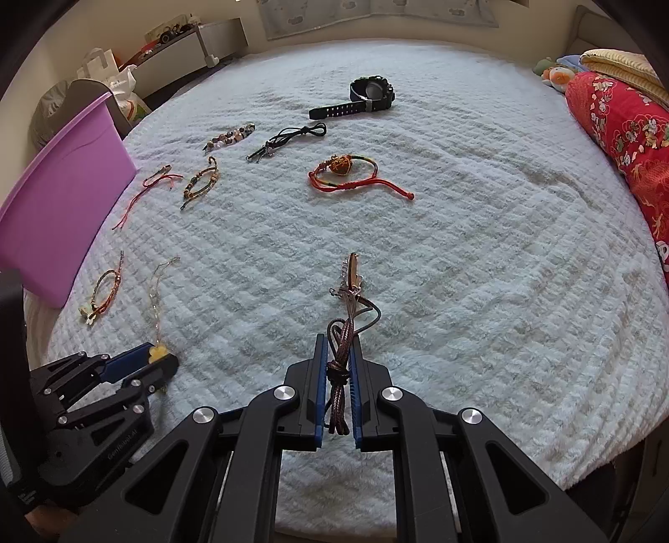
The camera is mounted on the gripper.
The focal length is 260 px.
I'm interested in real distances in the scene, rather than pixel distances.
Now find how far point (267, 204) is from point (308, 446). 21.1 centimeters
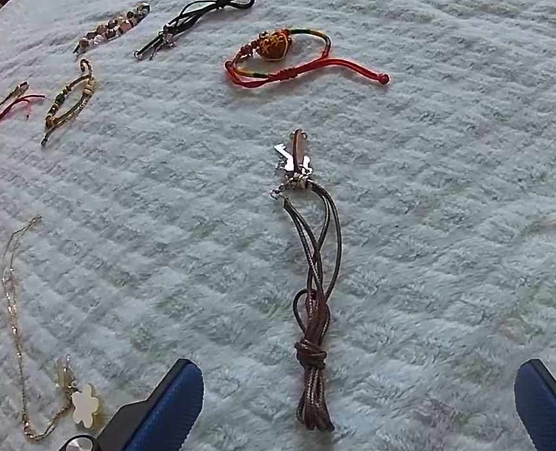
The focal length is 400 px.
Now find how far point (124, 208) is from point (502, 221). 18.5 centimeters
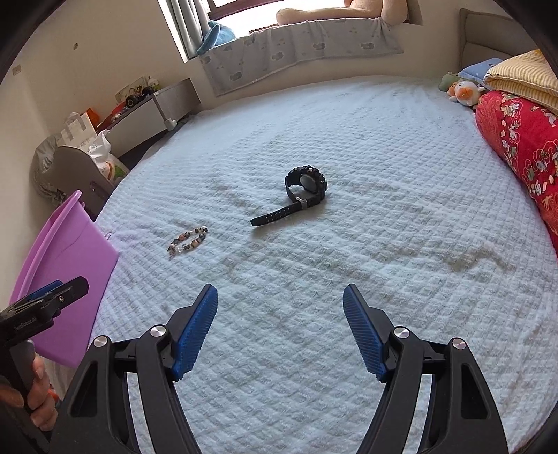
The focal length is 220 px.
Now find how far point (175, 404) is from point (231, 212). 35.4 centimeters
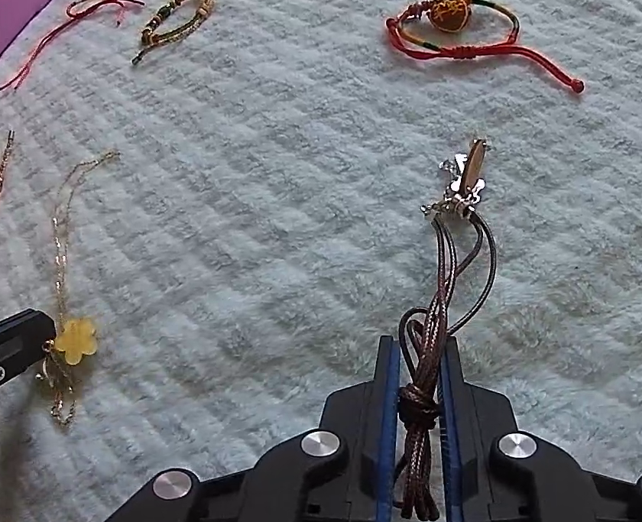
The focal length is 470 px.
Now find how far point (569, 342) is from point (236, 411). 11.0 centimeters
